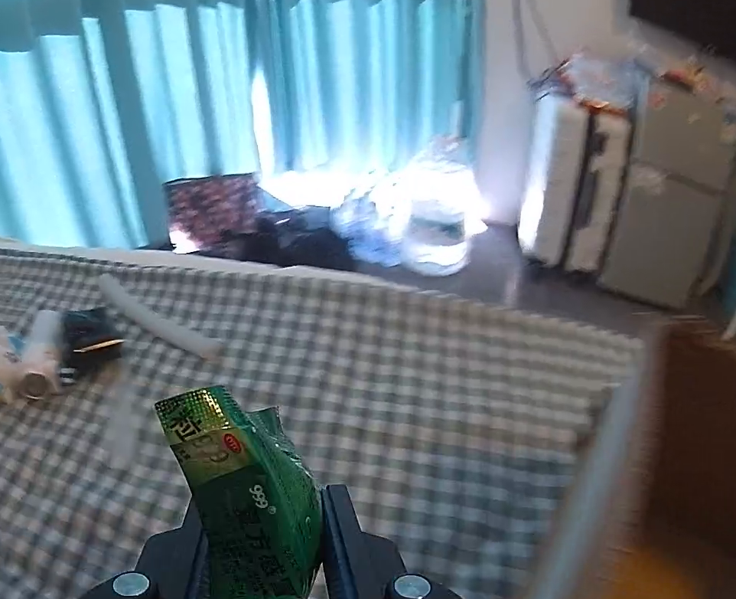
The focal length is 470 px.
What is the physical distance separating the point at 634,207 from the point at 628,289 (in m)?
0.321

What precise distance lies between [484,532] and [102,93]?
1297mm

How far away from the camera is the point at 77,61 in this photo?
0.892 metres

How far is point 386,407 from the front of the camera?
1.146 feet

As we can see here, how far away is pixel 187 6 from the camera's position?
1311 mm

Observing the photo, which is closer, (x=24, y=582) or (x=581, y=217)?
(x=24, y=582)

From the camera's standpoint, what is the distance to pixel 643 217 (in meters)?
1.387

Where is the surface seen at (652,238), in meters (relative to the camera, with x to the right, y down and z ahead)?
(0.996, -0.245, 1.420)

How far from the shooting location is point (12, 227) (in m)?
0.830

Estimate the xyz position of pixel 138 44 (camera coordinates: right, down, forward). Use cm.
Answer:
(-63.3, -80.5, 116.5)

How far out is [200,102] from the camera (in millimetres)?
1537

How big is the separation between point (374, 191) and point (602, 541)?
1.556 m

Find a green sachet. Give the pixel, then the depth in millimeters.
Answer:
(252, 534), 81 millimeters

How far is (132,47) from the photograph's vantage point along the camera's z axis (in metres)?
1.091

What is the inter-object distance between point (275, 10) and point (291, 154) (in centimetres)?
67.6

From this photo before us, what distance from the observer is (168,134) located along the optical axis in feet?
4.857

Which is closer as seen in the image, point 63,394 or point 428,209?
point 63,394

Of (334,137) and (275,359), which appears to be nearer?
(275,359)
